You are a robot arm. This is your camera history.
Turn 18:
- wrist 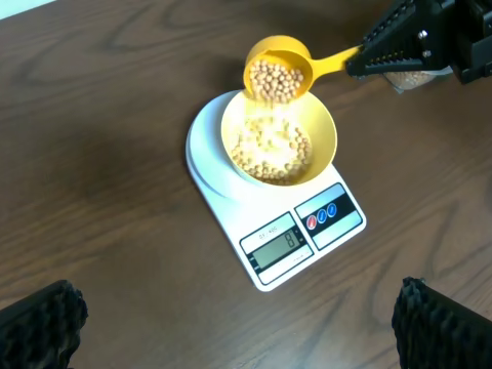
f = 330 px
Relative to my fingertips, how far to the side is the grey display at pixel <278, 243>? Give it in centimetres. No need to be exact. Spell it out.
four centimetres right
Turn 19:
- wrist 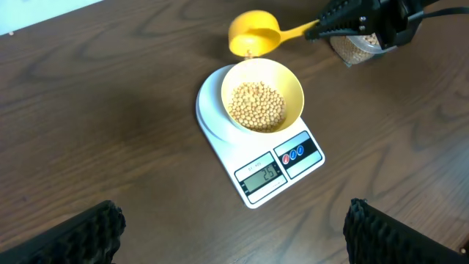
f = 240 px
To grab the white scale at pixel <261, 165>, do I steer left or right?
right
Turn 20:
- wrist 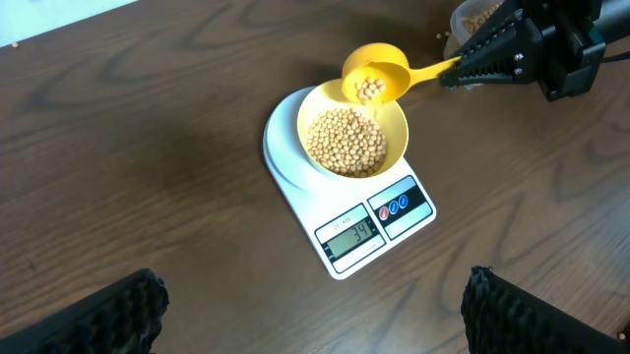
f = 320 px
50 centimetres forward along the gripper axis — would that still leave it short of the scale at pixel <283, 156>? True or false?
false
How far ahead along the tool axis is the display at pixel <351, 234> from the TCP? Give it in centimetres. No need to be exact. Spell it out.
twenty-three centimetres
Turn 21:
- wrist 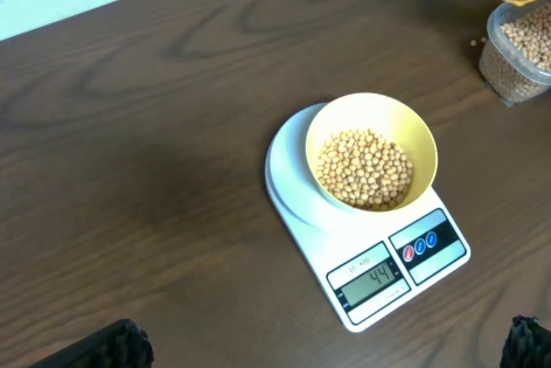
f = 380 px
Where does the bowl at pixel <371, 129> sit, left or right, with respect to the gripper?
right
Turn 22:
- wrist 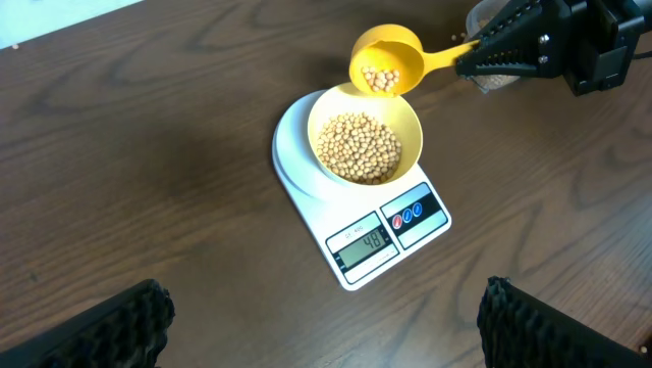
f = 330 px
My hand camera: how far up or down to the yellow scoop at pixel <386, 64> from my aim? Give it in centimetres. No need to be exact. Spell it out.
four centimetres up
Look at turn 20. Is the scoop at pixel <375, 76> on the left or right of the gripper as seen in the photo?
right
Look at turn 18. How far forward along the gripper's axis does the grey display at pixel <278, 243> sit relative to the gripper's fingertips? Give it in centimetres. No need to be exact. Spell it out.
twenty-three centimetres
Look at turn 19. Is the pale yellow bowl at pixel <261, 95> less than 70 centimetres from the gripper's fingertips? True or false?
true
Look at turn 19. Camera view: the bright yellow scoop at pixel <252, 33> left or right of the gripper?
right
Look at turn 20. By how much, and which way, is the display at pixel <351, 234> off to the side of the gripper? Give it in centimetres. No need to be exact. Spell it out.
four centimetres right
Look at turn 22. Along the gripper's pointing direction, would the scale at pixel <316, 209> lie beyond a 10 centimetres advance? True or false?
true
